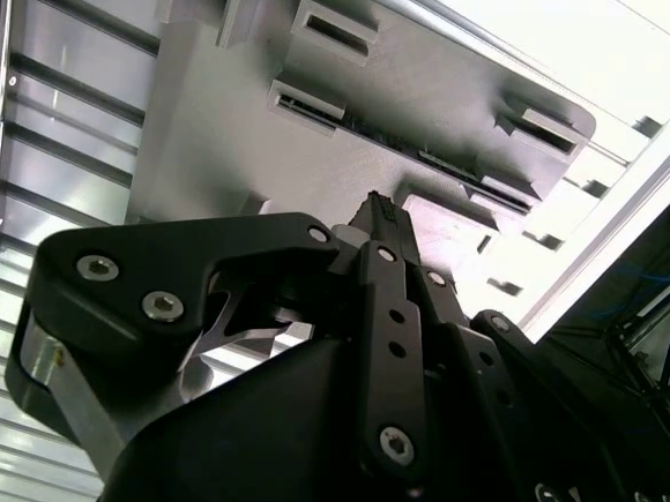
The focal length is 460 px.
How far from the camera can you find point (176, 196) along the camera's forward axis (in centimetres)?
26.7

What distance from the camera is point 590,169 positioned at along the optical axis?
248mm

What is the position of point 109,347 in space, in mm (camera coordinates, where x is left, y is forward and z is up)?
(35, 72, -15)

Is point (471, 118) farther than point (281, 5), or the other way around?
point (471, 118)

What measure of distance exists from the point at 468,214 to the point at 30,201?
263 millimetres

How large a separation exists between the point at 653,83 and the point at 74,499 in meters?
0.583

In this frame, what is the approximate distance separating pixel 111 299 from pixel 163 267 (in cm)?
1.3

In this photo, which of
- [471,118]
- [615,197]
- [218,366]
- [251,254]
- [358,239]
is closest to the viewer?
[251,254]

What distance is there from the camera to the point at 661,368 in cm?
113.6

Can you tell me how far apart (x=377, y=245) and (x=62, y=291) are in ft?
0.253

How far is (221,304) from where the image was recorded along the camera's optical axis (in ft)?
0.331

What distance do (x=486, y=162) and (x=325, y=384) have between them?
196 millimetres

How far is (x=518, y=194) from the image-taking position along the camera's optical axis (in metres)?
0.227

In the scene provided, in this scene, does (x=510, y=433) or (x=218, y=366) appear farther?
(x=218, y=366)

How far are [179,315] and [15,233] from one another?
28.4cm

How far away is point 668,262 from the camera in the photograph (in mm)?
1122

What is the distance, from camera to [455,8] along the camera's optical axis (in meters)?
0.211

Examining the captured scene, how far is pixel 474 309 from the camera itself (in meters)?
0.303

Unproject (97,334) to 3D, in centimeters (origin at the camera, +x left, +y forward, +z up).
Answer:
(3.7, 7.2, -1.3)

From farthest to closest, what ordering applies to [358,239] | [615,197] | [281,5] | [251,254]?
[615,197]
[281,5]
[358,239]
[251,254]

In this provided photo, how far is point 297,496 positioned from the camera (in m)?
0.061

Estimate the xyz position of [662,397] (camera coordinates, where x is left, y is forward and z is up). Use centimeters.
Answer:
(-76.6, 103.6, -34.3)

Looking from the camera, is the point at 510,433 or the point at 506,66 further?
the point at 506,66
